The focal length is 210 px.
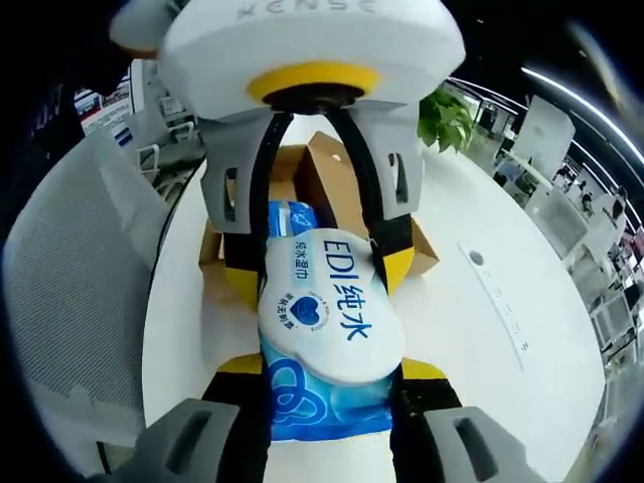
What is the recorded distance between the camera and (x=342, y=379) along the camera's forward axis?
3.09 inches

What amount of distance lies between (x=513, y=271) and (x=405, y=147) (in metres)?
0.490

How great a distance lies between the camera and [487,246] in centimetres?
40.5

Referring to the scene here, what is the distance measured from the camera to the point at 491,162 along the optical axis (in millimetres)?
3318

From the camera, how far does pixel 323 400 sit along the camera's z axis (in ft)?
0.253

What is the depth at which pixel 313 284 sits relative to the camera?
11.1 cm

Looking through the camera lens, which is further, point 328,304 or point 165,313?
point 165,313

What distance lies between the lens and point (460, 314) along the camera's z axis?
0.927 ft

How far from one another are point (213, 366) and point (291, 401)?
18.3 centimetres

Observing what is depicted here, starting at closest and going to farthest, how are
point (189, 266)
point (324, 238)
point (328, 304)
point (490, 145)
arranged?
point (328, 304) < point (324, 238) < point (189, 266) < point (490, 145)

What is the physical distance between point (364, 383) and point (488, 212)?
0.665m

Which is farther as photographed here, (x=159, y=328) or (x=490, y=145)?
(x=490, y=145)

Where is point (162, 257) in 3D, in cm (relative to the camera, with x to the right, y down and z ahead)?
(-29.1, -0.3, 28.0)

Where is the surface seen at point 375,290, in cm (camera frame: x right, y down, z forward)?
(2.4, 1.8, 11.5)

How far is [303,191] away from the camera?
404 mm

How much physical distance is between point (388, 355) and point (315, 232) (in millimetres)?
88

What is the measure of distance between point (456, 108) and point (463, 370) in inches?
26.02

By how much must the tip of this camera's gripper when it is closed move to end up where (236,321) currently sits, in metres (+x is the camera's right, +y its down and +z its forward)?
(-0.130, 0.023, 0.112)

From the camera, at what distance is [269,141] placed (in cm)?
8.0

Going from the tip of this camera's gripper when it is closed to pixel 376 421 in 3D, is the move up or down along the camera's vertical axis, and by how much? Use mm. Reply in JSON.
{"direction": "down", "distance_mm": 22}

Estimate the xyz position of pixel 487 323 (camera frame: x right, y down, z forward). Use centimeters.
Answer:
(26.0, 10.9, 27.5)

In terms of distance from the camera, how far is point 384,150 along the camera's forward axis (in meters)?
0.084

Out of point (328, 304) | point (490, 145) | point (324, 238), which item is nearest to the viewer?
point (328, 304)

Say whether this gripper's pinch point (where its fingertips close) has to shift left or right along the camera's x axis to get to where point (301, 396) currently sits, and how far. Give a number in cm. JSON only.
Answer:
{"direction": "left", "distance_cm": 2.4}

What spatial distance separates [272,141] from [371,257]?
0.293 ft

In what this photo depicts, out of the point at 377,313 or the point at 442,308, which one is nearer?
the point at 377,313

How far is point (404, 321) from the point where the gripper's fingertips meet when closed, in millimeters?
167
